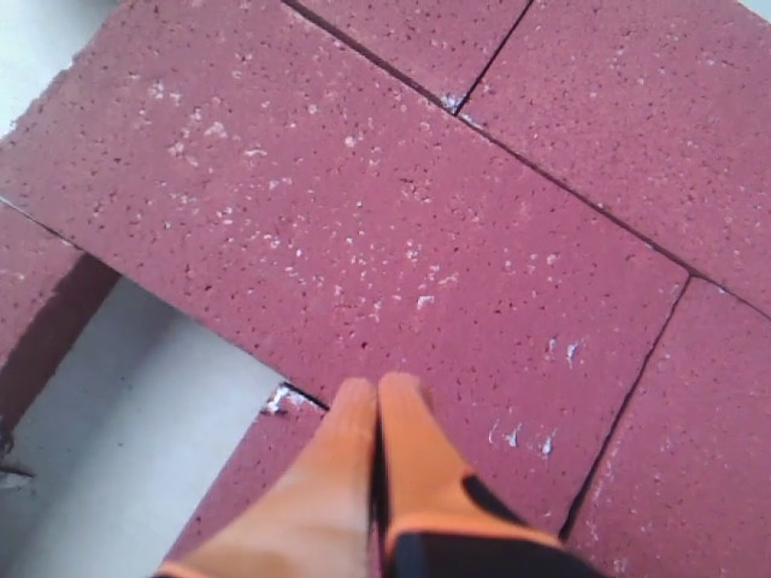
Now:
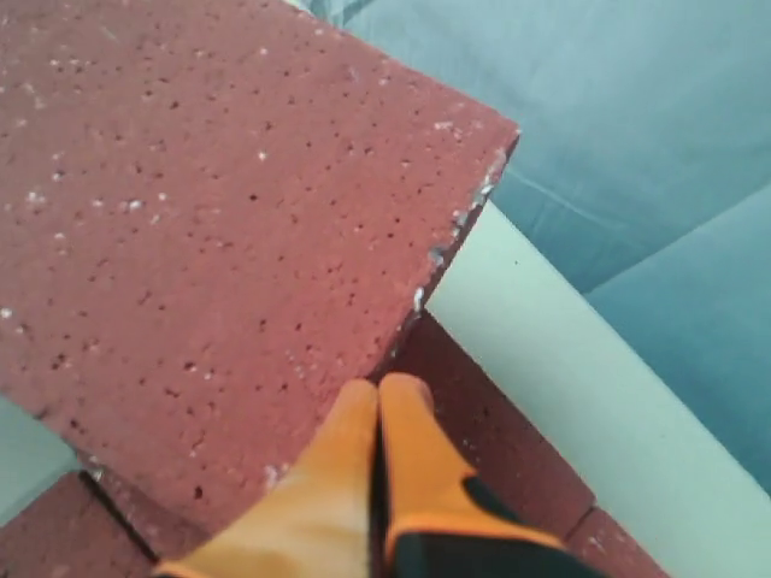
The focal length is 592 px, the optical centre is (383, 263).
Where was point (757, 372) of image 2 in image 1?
out of view
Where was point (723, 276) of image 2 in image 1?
out of view
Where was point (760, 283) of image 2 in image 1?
out of view
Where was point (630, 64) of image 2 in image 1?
out of view
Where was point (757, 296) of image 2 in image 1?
out of view
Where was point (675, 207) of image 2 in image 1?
out of view
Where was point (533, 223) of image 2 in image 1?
out of view
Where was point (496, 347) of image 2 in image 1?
out of view
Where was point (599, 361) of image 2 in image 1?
out of view
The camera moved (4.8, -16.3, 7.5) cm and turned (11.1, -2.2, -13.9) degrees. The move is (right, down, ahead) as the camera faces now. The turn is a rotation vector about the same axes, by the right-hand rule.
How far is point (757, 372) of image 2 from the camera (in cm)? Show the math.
Match in image 1: out of view, so can't triangulate
Depth ≈ 28.9 cm
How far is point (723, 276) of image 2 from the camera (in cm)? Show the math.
Match in image 1: out of view, so can't triangulate
Depth ≈ 27.1 cm
